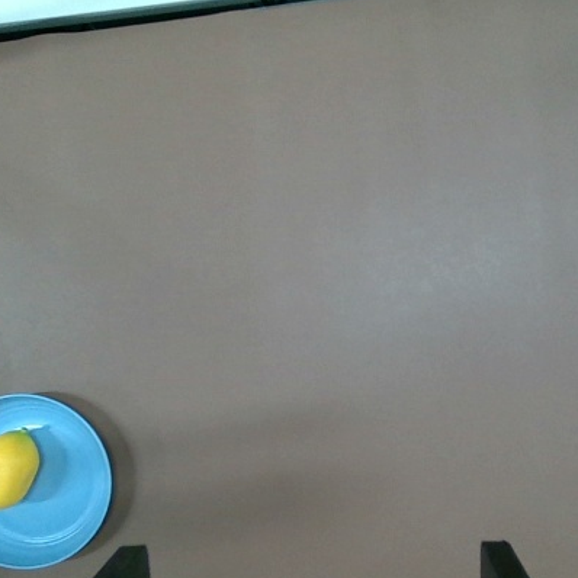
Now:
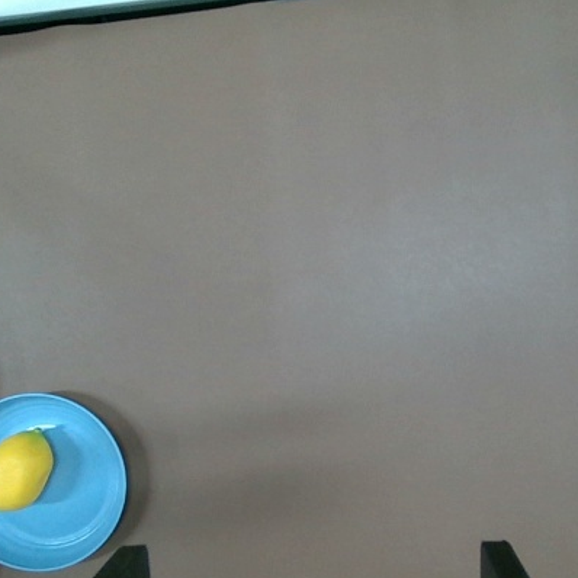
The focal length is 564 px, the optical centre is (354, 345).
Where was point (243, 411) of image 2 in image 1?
[226, 410]
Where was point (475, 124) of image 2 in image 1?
[451, 127]
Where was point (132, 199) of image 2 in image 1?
[116, 203]
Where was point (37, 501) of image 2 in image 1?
[23, 500]
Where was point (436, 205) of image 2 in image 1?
[414, 207]
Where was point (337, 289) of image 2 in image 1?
[318, 290]
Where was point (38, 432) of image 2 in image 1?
[24, 432]
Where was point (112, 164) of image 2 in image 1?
[96, 169]
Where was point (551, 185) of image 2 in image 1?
[526, 187]
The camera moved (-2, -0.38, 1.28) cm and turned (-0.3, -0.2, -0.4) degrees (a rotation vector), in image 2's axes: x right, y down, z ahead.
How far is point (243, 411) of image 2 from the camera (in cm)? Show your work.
In image 1: (226, 410)
Lens distortion: small
Without the rotation = (226, 410) rotated by (0.3, 0.2, 0.4) degrees = (228, 406)
Shift in x = 228 - 243 = -15 px
Pixels from centre = 228 - 354 = -126 px
Depth = (focal length * move right - pixels from centre * move ahead) / shift = (564 * (-2) - (-126) * 1.28) / (-15) = (-1128 - (-161.28)) / (-15) = -966.72 / (-15) = 64.4 cm
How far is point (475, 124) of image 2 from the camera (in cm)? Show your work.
In image 1: (451, 127)
Lens distortion: small
Without the rotation = (451, 127) rotated by (0.3, 0.2, 0.4) degrees = (455, 124)
Shift in x = 455 - 475 = -20 px
Pixels from centre = 455 - 354 = 101 px
Depth = (focal length * move right - pixels from centre * move ahead) / shift = (564 * (-2) - 101 * 1.28) / (-20) = (-1128 - 129.28) / (-20) = -1257.28 / (-20) = 62.9 cm
